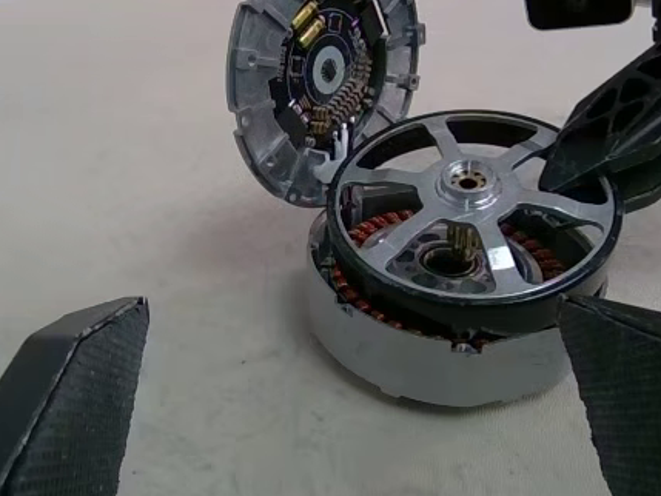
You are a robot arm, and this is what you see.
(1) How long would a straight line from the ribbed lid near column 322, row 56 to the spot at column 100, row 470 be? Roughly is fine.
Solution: Approximately 6 in
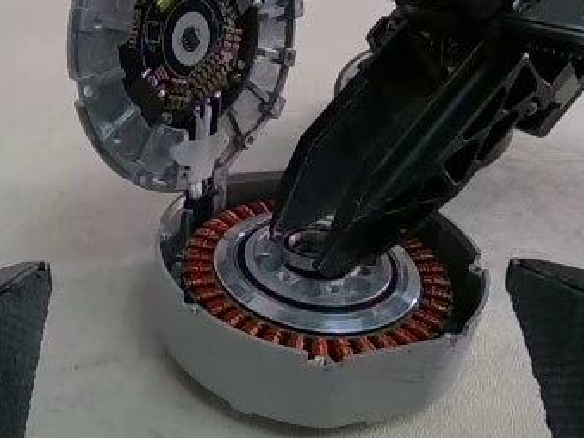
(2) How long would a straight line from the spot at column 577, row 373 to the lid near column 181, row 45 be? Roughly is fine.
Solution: Approximately 5 in
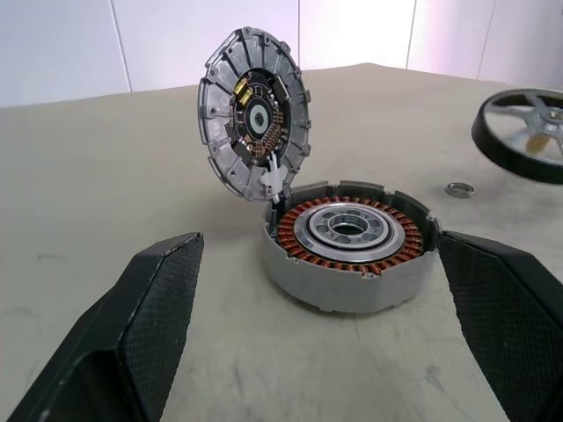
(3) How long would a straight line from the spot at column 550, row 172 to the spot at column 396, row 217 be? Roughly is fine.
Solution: Approximately 4 in
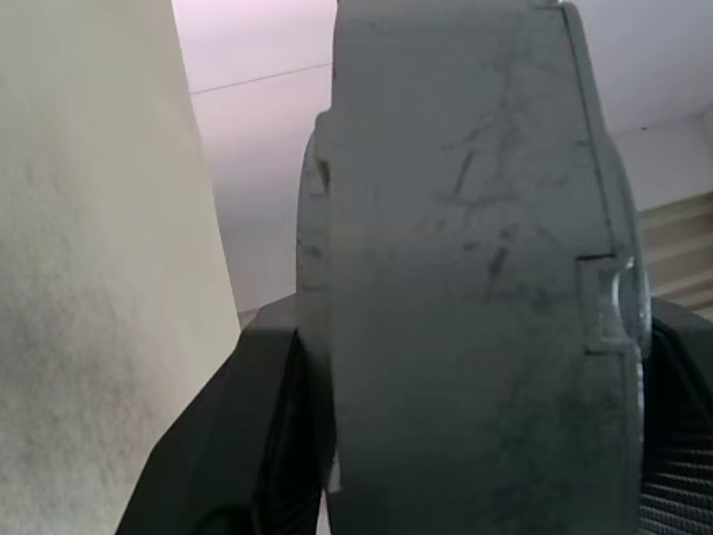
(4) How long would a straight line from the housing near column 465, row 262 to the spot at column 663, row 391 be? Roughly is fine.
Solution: Approximately 1 in
